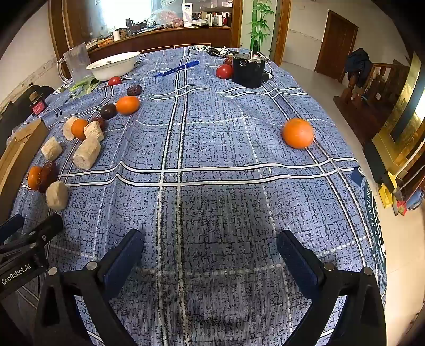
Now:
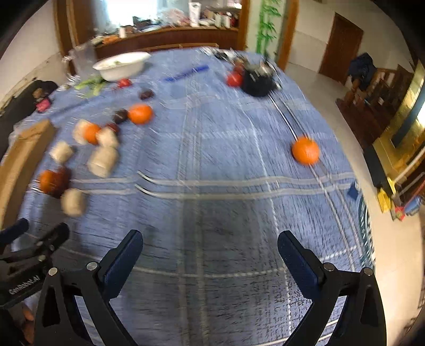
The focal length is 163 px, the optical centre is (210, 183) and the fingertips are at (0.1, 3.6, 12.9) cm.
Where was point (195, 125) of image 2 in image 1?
[183, 115]
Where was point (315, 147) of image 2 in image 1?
[312, 130]
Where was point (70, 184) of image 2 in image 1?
[57, 180]
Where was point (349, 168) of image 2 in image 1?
[351, 153]
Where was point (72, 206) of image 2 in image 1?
[54, 198]
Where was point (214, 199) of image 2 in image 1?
[198, 187]
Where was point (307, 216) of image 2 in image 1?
[306, 203]
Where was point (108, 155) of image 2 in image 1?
[94, 148]
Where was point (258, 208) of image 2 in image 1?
[249, 195]
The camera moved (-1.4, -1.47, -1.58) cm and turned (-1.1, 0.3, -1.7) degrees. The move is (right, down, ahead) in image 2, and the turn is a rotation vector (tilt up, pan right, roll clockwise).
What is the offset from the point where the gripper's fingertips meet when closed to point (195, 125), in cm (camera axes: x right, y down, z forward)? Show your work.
Match in image 1: (183, 115)
Lens distortion: too large to triangulate
Depth ~ 20.6 cm
Right of the camera ~ -1.9 cm
Down from the camera ~ -7.7 cm
From the fingertips = (right, down, depth) - fingertips = (-1.9, -7.7, 20.6) - (0.1, 3.6, 12.9) = (-2.0, -11.3, 7.7) cm
Would closing now pinch that exact spot? no
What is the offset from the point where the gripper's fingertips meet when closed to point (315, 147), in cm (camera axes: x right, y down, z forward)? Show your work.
Match in image 1: (312, 130)
Lens distortion: too large to triangulate
Depth ~ 15.8 cm
Right of the camera ~ 12.3 cm
Down from the camera ~ -4.2 cm
From the fingertips = (right, down, depth) - fingertips = (12.3, -4.2, 15.8) - (0.1, 3.6, 12.9) = (12.2, -7.8, 2.9) cm
Would closing now pinch that exact spot? no
